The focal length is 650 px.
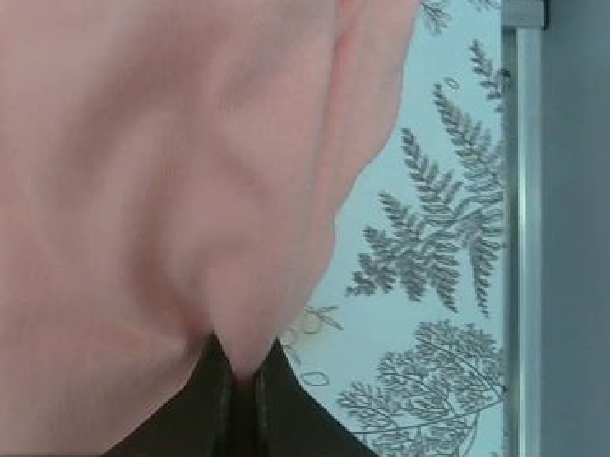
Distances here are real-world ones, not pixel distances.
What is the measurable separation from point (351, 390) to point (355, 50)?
4.42 inches

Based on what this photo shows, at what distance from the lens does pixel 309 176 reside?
0.123 meters

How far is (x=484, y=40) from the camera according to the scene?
0.721 ft

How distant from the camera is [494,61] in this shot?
8.74 inches

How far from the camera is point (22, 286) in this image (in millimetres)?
143

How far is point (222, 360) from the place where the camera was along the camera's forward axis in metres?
0.120

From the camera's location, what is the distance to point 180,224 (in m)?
0.130

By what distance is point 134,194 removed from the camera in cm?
13.4

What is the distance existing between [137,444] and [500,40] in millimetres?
189

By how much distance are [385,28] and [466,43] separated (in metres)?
0.082

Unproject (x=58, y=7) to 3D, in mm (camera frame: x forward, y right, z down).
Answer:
(138, -53, -48)

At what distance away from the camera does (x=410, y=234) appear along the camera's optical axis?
21.3cm

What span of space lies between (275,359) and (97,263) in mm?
46

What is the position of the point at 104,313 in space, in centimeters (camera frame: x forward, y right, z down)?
(14.0, -4.5, 1.9)

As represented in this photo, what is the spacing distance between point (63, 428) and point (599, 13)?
8.28 inches

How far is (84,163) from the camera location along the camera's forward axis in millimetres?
136

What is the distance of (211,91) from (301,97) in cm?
1.8

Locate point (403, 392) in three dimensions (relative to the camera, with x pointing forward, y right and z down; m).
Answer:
(0.214, 0.032, 0.054)

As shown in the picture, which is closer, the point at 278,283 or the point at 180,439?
the point at 180,439

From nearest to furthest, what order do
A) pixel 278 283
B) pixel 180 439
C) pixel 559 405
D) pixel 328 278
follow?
pixel 180 439 < pixel 278 283 < pixel 328 278 < pixel 559 405

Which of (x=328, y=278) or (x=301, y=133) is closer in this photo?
(x=301, y=133)

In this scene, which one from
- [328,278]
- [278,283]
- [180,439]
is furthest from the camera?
[328,278]

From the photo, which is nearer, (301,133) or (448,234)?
(301,133)
